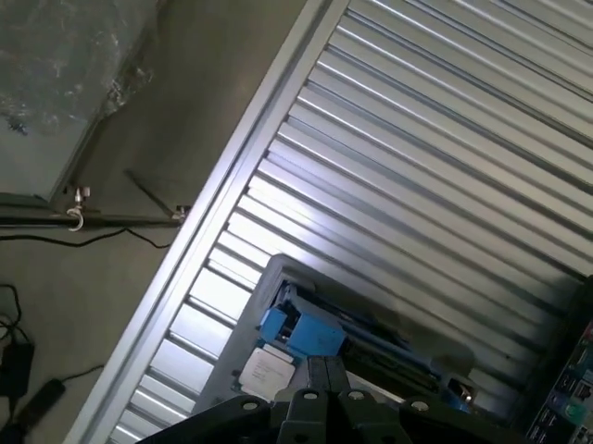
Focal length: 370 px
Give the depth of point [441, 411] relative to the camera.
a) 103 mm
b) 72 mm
a
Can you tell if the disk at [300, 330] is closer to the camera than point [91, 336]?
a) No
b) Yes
b
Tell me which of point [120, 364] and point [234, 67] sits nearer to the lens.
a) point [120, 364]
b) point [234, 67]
a
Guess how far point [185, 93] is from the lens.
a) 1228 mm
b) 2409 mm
a
